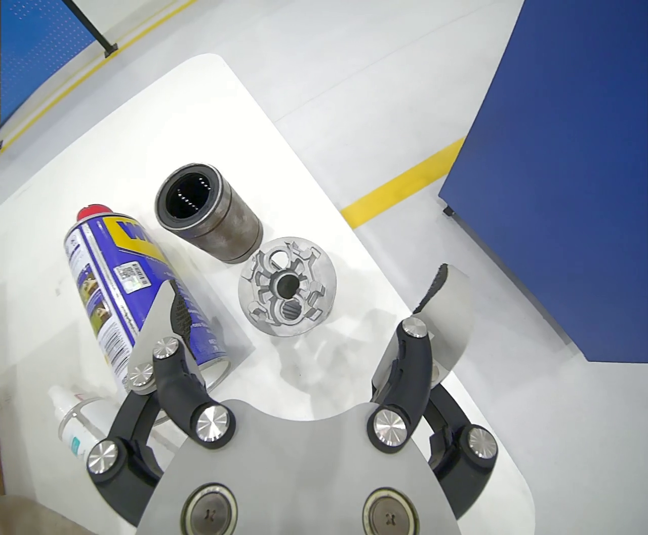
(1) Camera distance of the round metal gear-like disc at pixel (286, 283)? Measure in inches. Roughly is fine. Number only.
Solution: 6
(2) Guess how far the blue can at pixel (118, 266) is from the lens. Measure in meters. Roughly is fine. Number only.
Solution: 0.16
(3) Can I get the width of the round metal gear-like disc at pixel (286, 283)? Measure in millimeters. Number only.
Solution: 54
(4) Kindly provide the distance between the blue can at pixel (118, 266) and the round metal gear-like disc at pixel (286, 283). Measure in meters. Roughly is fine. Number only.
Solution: 0.12
